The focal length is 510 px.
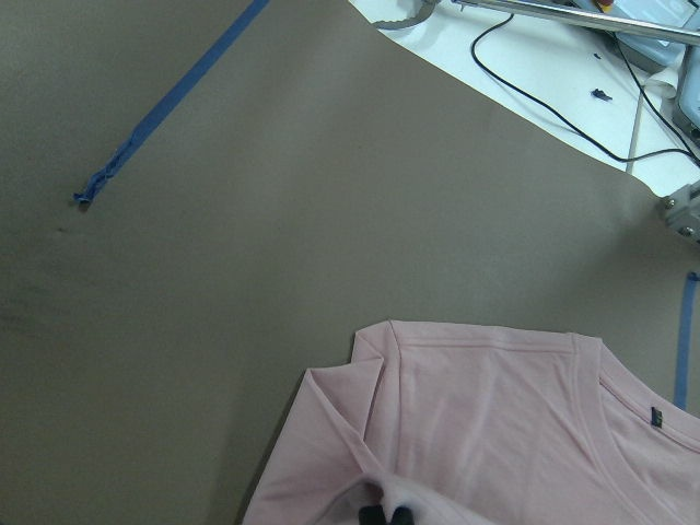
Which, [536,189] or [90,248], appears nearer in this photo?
[90,248]

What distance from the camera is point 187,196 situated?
307 millimetres

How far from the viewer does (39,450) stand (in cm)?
23.2

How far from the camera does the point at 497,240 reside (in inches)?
14.33

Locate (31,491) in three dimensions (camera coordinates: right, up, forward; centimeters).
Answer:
(-14.2, -10.0, 22.4)

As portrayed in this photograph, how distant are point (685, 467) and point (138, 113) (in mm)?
419

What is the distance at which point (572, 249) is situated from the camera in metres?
0.381

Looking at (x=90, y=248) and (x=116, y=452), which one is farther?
(x=90, y=248)

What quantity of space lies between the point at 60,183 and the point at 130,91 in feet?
0.259

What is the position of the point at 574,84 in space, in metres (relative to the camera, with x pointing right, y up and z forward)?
(0.283, 0.228, 0.641)

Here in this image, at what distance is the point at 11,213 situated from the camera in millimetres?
272

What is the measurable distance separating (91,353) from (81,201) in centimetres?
8.8

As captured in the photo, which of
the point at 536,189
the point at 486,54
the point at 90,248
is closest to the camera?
the point at 90,248

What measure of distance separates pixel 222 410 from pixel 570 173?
1.071 ft

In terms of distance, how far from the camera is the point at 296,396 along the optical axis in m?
0.276

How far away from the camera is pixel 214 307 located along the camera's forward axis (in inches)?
11.16

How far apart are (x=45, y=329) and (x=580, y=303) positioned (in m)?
0.334

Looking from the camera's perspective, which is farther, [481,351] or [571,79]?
[571,79]

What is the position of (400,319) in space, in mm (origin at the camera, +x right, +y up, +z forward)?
(31, -34, 315)

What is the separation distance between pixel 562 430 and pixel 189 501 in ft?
0.725

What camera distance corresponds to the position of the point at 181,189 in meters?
0.307

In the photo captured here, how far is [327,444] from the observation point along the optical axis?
0.270 meters

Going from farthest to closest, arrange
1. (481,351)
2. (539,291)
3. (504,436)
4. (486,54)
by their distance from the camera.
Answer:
(486,54) → (539,291) → (481,351) → (504,436)
